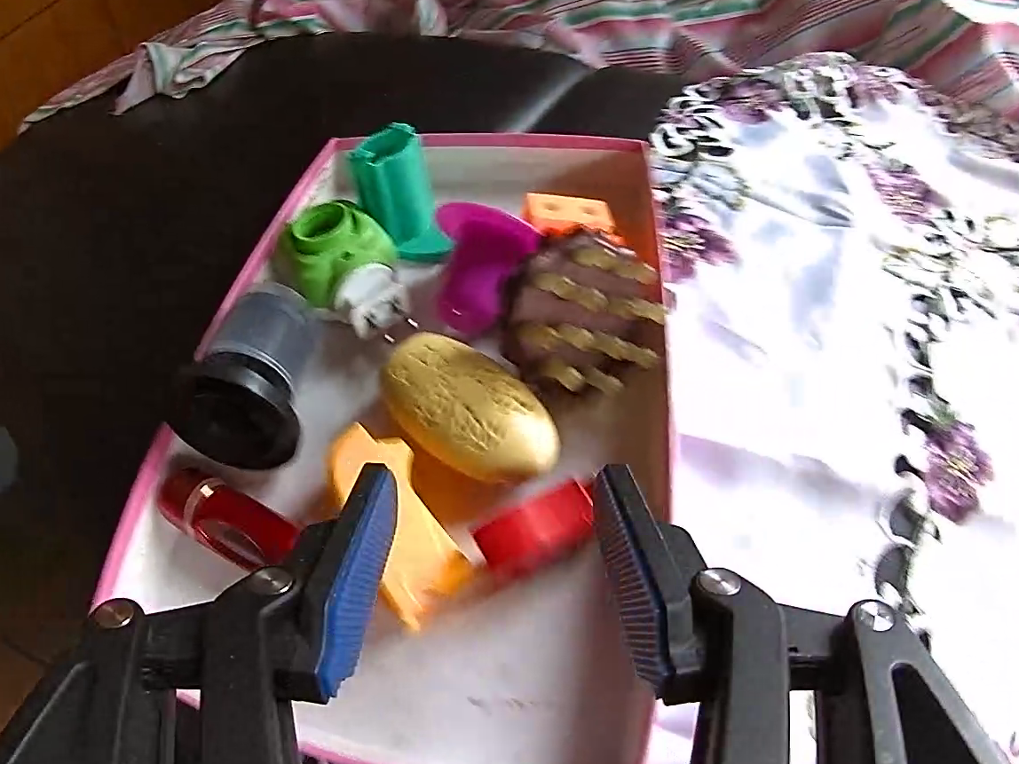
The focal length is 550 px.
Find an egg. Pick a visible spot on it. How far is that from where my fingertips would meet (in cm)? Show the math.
Where the fingertips would meet: at (498, 481), depth ≈ 12.9 cm
Egg: at (444, 390), depth ≈ 19.3 cm
Forward = object depth - fingertip depth = 19.3 - 12.9 = 6.4 cm
Right of the fingertips ≈ -1.9 cm
Down from the fingertips ≈ -1.5 cm
Total distance = sqrt(forward^2 + right^2 + down^2) = sqrt(6.4^2 + (-1.9)^2 + (-1.5)^2) = 6.8 cm
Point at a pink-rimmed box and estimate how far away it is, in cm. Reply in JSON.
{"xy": [517, 695], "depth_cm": 14.7}
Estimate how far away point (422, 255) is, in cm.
27.1
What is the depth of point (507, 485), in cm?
19.6
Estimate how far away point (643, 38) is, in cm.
52.5
